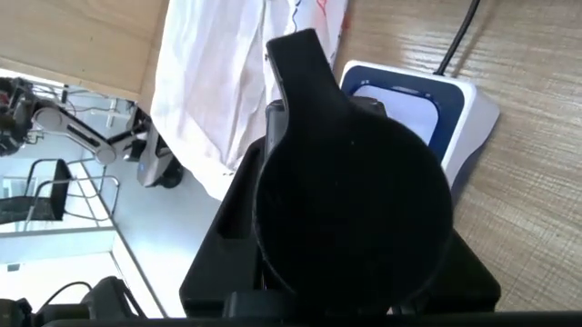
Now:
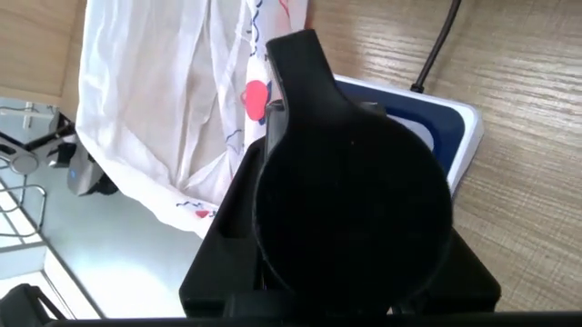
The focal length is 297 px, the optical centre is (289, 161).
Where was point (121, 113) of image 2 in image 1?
[185, 102]
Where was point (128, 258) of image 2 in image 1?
[182, 248]
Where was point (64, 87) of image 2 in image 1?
[142, 85]
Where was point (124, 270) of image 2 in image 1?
[177, 258]
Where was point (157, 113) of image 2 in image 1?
[214, 104]
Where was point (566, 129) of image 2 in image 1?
[581, 112]
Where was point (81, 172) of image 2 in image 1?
[148, 166]
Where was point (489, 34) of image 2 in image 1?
[511, 25]
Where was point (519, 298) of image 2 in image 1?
[529, 274]
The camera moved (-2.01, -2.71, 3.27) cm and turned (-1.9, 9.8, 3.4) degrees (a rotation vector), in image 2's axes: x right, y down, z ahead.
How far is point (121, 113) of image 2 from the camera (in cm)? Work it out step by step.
Match in image 1: (185, 102)
Lens distortion: small
Without the rotation = (185, 102) rotated by (1.9, -9.8, -3.4) degrees = (119, 95)
Shift in y = 95 - 113 = -18 px
Pixels from centre = 95 - 161 = -66 px
Depth = (focal length × move down - pixels from centre × move ahead) / shift = (297 × (-2.71) - (-66) × 3.27) / (-18) = (-804.87 - (-215.82)) / (-18) = -589.05 / (-18) = 32.7 cm
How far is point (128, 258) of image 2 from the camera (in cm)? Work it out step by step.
Match in image 1: (182, 248)
Lens distortion: small
Without the rotation = (182, 248) rotated by (1.9, -9.8, -3.4) degrees = (127, 252)
Shift in y = 252 - 258 = -6 px, too small to triangulate
Depth ≈ 165.7 cm
